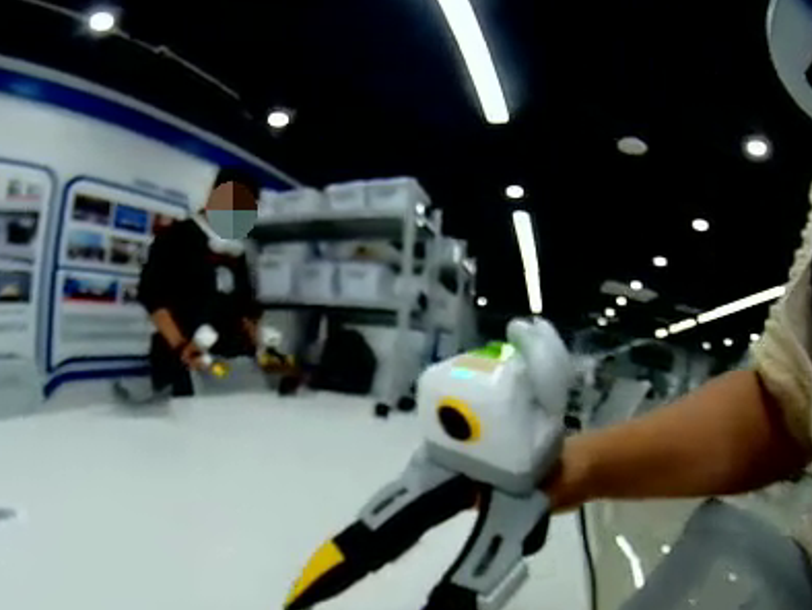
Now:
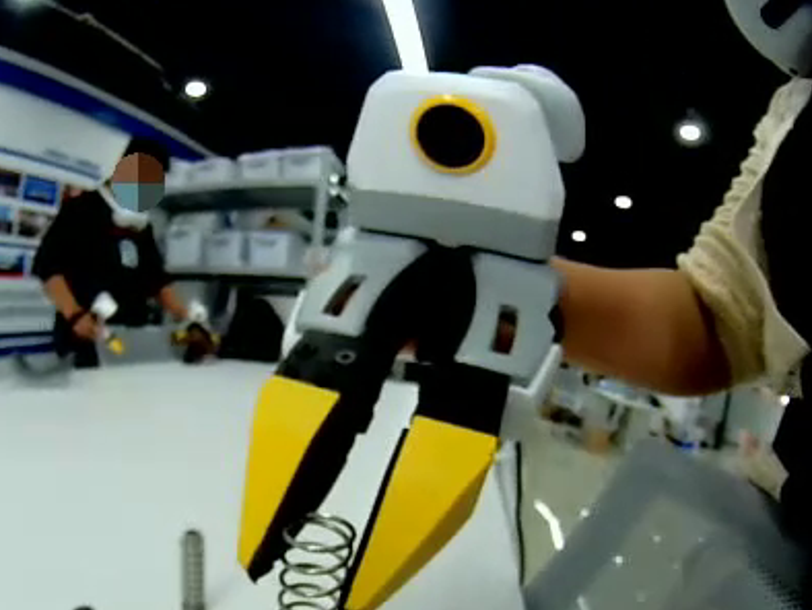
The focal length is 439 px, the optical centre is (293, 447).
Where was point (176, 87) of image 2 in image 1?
[257, 117]
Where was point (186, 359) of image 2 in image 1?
[281, 390]
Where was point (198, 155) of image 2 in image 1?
[285, 185]
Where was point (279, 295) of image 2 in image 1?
[369, 326]
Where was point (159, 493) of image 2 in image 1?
[264, 530]
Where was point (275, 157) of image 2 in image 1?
[361, 188]
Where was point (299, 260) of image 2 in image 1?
[389, 291]
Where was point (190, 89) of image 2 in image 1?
[272, 120]
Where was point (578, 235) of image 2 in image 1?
[659, 261]
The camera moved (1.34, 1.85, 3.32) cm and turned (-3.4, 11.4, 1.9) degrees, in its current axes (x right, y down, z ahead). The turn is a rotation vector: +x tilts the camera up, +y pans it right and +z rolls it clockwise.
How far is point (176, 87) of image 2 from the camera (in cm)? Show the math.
Match in image 1: (257, 117)
Lens distortion: too large to triangulate
Depth by eye ≈ 236.7 cm
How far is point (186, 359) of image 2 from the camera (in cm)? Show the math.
Match in image 1: (281, 390)
Lens distortion: small
Without the rotation = (281, 390) rotated by (3.4, -11.4, -1.9) degrees = (189, 363)
Disparity in y = 363 - 359 = 4 px, too small to triangulate
Depth by eye ≈ 158.9 cm
